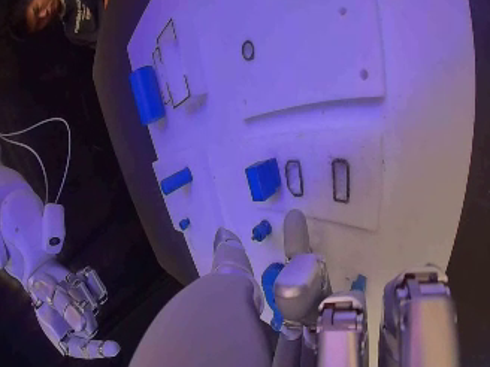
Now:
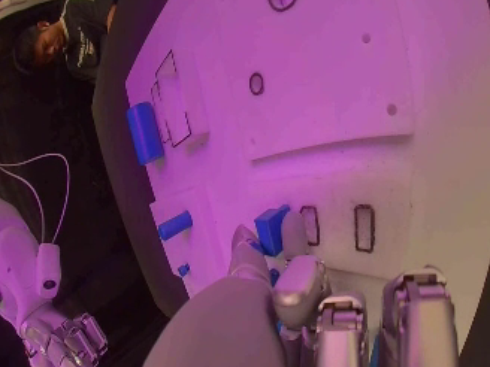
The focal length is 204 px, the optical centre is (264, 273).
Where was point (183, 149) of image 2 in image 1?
[183, 110]
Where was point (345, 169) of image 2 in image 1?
[325, 127]
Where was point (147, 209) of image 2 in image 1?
[149, 167]
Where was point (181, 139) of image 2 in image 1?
[181, 100]
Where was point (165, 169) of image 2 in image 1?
[166, 128]
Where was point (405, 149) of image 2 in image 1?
[378, 111]
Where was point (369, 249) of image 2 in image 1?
[345, 200]
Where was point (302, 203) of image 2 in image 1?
[288, 158]
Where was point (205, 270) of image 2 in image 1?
[204, 224]
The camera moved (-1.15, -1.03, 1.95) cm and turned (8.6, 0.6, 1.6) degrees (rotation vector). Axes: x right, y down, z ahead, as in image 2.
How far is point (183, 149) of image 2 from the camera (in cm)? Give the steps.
Same point in image 1: (183, 110)
Lens distortion: too large to triangulate
Estimated depth ~ 19.7 cm
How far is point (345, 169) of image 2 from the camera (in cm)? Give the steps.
Same point in image 1: (325, 127)
Lens distortion: too large to triangulate
Estimated depth ~ 11.1 cm
